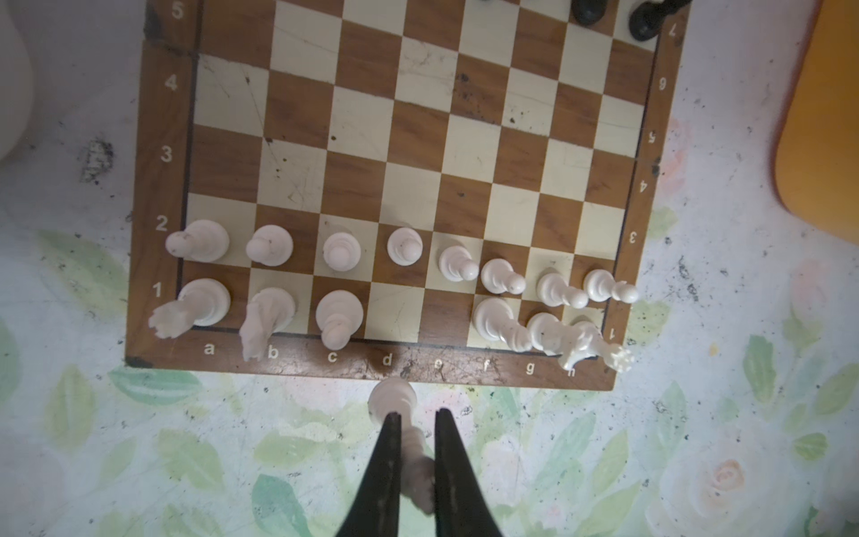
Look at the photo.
open gripper how much for the eight white pawns? Tell me briefly.
Answer: Best guess: 1.6 cm.
